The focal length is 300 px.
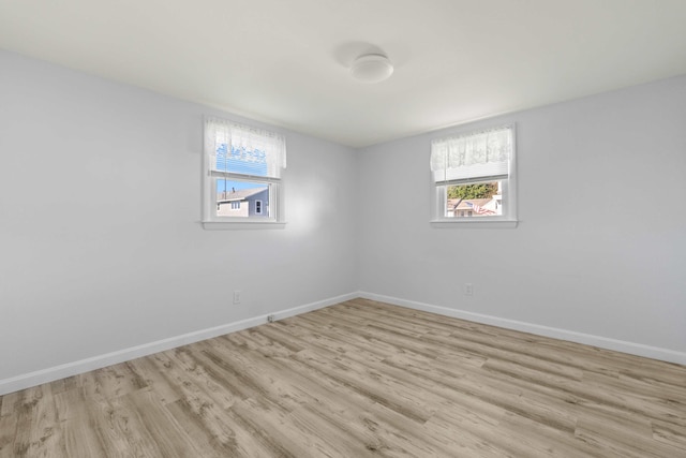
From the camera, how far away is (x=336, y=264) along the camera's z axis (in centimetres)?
452

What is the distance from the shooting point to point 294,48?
212 centimetres

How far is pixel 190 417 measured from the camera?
1.81 m

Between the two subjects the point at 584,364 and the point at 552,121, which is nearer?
the point at 584,364

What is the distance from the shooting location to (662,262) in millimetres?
2570

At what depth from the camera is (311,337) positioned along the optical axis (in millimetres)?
3141

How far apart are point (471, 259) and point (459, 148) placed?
1.34 metres

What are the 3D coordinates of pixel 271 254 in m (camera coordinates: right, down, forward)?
(-0.86, 0.31, 3.68)

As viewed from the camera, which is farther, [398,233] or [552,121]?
[398,233]

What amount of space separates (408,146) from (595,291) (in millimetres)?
2642

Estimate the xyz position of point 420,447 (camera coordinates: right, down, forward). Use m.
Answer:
(0.40, 1.13, 1.56)

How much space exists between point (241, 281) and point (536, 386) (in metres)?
2.84

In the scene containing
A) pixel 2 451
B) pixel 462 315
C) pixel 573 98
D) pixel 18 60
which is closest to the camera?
pixel 2 451

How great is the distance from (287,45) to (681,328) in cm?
380

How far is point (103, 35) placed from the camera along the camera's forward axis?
1.97 m

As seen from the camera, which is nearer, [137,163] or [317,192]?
[137,163]

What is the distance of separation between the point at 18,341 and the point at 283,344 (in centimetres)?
192

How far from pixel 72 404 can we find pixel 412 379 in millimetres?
2285

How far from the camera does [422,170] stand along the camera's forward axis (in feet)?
13.3

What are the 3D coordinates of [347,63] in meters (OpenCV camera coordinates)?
(0.04, -1.26, 2.31)

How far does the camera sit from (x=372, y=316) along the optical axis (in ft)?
12.6

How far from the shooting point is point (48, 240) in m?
2.25

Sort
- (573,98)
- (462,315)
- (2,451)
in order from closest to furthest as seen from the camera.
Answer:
(2,451) < (573,98) < (462,315)
